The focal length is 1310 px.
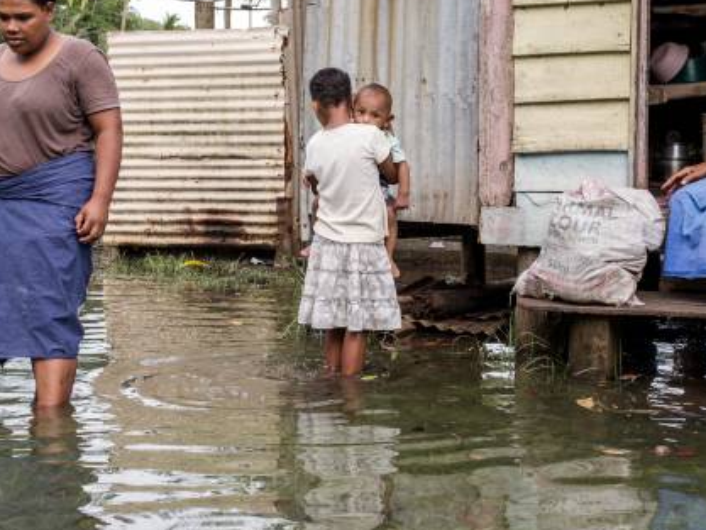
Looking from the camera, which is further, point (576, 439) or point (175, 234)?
point (175, 234)

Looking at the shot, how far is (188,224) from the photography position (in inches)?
481

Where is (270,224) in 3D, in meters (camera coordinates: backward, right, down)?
(-11.86, -0.75, -0.37)

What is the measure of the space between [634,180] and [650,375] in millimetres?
998

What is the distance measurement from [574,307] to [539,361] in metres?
0.54

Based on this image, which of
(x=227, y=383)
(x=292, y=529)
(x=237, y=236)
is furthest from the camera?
(x=237, y=236)

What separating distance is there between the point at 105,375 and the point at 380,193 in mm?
1603

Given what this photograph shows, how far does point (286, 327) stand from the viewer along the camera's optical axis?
795 cm

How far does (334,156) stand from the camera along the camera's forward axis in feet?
20.3

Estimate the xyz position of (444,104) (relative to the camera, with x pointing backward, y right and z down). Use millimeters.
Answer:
(-7532, 529, -930)

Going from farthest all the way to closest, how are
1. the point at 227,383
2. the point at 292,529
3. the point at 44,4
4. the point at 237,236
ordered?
the point at 237,236 > the point at 227,383 > the point at 44,4 > the point at 292,529

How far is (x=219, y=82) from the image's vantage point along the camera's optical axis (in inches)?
476

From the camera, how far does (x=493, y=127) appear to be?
22.9ft

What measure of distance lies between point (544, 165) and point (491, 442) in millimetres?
2360

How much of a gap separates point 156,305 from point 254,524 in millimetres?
5551

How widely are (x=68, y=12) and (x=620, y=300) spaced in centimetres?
3397

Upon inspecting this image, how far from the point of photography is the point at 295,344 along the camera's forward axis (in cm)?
741

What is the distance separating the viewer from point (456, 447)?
15.9ft

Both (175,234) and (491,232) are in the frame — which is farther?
(175,234)

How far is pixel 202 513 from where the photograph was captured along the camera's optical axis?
3.93m

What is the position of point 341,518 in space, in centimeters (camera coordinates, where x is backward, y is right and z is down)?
(-389, -3, 75)

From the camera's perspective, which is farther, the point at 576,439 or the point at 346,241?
the point at 346,241

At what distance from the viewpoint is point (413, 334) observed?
7816mm
